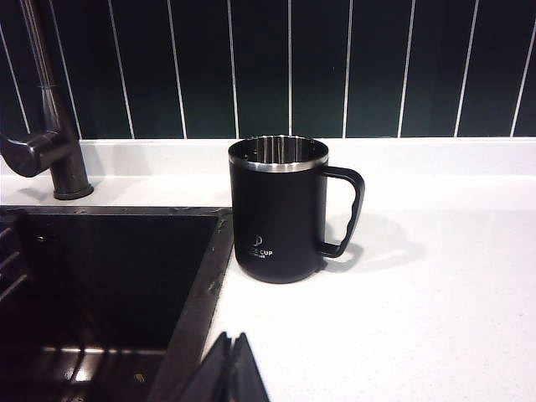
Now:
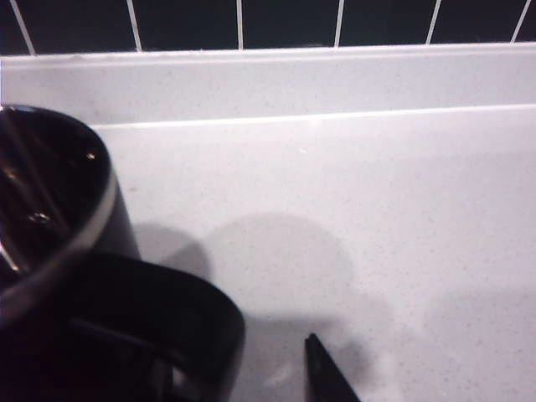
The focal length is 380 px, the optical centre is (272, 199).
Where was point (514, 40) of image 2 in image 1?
[512, 136]
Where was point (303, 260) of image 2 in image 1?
[380, 230]
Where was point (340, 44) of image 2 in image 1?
[401, 136]
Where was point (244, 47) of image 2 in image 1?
[346, 137]
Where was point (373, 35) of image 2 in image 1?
[420, 132]
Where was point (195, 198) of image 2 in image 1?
hidden
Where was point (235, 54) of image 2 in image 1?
[341, 141]
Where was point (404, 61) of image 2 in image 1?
[440, 146]
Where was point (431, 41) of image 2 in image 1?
[457, 135]
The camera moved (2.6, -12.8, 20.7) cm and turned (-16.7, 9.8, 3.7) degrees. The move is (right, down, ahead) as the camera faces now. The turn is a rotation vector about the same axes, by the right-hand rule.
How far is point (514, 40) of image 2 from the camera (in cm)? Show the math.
Same point in image 1: (512, 136)
Lens distortion: small
Without the rotation = (512, 136) rotated by (16.7, -9.8, -3.7) degrees = (439, 10)
Shift in x = 439 − 514 = -75 px
Pixels from centre = 439 − 272 = 167 px
Depth = (focal length × move right − pixels from centre × move ahead) ÷ shift = (380 × 2.6 − 167 × 20.7) ÷ (-75) = (988 − 3456.9) ÷ (-75) = -2468.9 ÷ (-75) = 32.9 cm
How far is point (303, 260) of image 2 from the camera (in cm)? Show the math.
Same point in image 1: (380, 230)
Lens distortion: small
Without the rotation = (380, 230) rotated by (16.7, -9.8, -3.7) degrees = (312, 114)
Shift in y = 114 − 260 = -146 px
Pixels from centre = 114 − 199 = -85 px
Depth = (focal length × move down − pixels from centre × move ahead) ÷ shift = (380 × (-12.8) − (-85) × 20.7) ÷ (-146) = (-4864 − (-1759.5)) ÷ (-146) = -3104.5 ÷ (-146) = 21.3 cm
